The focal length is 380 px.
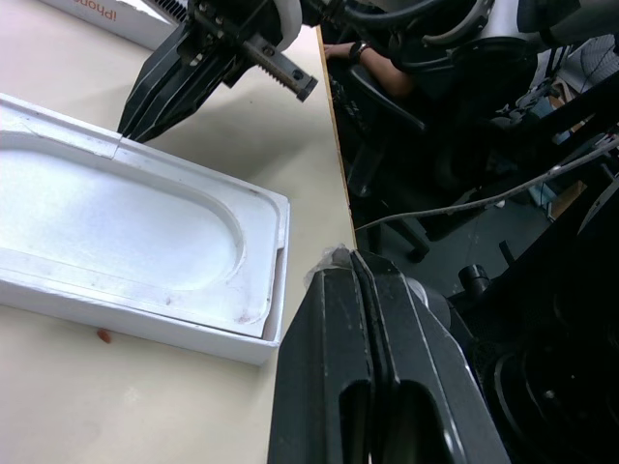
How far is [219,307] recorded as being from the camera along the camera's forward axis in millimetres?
157

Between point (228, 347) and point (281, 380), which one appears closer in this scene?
point (281, 380)

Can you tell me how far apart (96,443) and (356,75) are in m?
0.891

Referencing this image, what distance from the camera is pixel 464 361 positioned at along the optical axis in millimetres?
62

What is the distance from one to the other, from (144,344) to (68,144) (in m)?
0.097

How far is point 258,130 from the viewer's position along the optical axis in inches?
11.05

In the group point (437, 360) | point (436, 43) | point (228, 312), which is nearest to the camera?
point (437, 360)

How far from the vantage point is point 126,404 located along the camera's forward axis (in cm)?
14.1

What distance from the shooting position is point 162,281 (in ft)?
0.516

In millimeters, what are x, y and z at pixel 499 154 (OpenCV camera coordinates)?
(445, -187, 869)

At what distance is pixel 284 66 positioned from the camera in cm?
20.2

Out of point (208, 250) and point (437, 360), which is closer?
point (437, 360)

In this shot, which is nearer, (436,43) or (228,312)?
(228,312)

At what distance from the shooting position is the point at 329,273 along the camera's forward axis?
77mm

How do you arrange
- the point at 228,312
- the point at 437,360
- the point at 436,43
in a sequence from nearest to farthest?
1. the point at 437,360
2. the point at 228,312
3. the point at 436,43

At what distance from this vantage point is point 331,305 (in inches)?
2.65

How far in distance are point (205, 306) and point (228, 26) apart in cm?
14.0

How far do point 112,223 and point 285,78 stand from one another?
0.377 ft

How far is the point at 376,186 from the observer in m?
0.922

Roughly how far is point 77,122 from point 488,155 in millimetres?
893

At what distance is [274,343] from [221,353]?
2.5cm

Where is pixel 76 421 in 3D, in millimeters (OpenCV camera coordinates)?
(-81, 66, 131)

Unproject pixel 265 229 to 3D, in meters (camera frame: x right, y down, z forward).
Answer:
(-0.021, -0.003, 0.193)
